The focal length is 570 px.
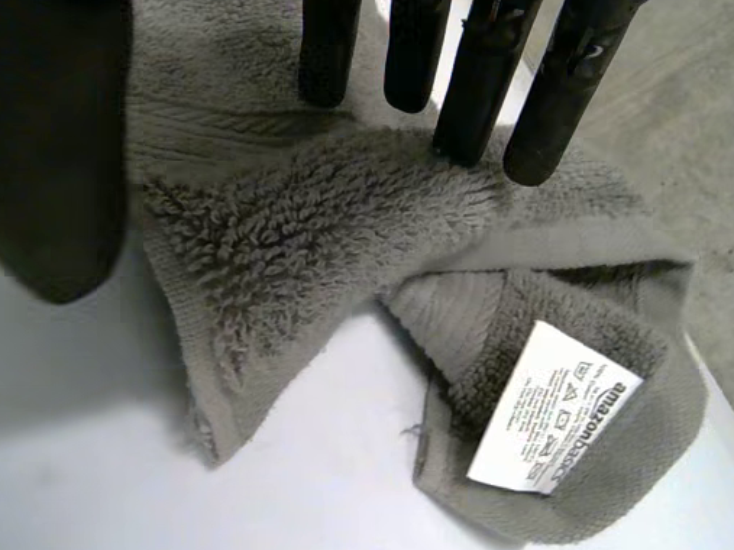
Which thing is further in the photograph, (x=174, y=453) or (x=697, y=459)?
(x=697, y=459)

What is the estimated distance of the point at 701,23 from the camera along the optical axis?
60.5 cm

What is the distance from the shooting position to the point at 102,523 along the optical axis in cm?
9.0

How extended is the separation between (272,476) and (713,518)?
1.128 feet

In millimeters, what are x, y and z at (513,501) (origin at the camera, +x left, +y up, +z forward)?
(-40, -63, 165)

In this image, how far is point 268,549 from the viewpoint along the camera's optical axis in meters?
0.112

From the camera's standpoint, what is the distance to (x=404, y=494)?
15.0cm

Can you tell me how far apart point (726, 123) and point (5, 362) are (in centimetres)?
68.7

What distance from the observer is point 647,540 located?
0.875ft

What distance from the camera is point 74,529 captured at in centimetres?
8.7

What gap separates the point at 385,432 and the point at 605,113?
0.616 metres

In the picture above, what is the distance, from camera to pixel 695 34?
0.609 meters

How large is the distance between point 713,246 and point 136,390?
651 millimetres

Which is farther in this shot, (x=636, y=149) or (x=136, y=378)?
(x=636, y=149)

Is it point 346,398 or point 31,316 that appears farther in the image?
point 346,398

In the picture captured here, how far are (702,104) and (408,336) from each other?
0.581m

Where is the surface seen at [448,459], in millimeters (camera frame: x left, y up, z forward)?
(-22, -51, 162)

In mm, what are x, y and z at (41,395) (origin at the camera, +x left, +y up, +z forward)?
(54, -20, 92)

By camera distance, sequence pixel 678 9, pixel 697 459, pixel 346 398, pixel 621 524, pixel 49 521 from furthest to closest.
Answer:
1. pixel 678 9
2. pixel 697 459
3. pixel 621 524
4. pixel 346 398
5. pixel 49 521

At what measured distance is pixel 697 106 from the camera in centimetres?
61.3

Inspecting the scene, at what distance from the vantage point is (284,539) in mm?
116

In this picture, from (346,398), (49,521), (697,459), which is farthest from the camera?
(697,459)

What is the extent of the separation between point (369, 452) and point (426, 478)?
0.066ft
